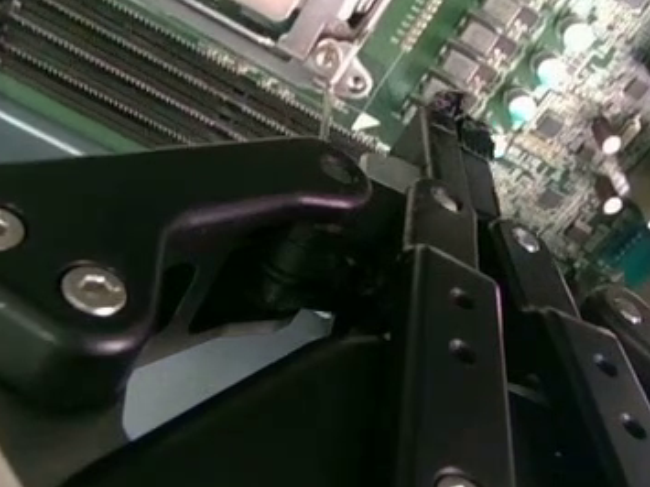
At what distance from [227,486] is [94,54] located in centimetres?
18.4

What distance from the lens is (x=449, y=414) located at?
0.241 ft

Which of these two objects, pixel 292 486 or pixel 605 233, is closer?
pixel 292 486

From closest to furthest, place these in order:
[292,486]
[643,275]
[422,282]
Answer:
[292,486], [422,282], [643,275]

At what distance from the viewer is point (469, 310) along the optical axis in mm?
91

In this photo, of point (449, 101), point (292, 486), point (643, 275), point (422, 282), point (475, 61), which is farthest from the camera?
point (643, 275)

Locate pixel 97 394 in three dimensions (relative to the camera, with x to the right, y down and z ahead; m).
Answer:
(-0.022, 0.015, 0.073)

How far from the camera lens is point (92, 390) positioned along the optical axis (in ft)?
0.239

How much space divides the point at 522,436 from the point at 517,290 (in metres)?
0.028

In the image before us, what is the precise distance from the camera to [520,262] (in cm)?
11.5

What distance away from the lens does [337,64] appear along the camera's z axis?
21.0cm

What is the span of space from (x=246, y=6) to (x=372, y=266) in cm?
12.2

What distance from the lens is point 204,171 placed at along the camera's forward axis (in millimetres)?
97

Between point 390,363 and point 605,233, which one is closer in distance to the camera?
point 390,363

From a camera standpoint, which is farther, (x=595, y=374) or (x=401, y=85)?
(x=401, y=85)

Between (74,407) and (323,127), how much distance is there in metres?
0.164

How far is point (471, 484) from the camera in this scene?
6.7cm

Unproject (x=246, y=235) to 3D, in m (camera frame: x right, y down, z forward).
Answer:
(-0.010, -0.001, 0.099)

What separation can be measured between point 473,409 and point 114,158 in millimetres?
52

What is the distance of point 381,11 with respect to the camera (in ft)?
0.657

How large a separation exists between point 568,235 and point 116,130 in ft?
0.502

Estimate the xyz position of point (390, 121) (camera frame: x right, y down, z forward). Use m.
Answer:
(0.021, -0.038, 0.225)

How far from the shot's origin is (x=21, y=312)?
6.9cm
